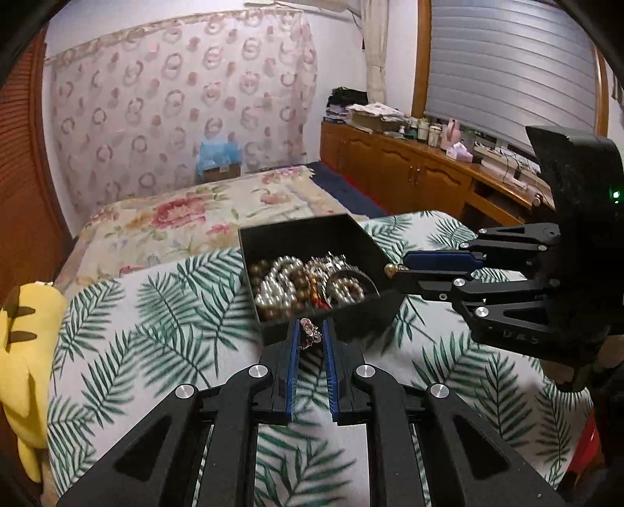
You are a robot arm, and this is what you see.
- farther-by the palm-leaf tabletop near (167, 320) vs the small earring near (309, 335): 8.8 centimetres
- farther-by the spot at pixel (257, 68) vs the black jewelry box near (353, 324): 122.2 centimetres
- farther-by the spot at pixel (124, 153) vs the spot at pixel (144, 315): 106.9 centimetres
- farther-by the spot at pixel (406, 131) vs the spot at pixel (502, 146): 42.8 centimetres
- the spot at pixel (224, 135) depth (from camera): 167.4 centimetres
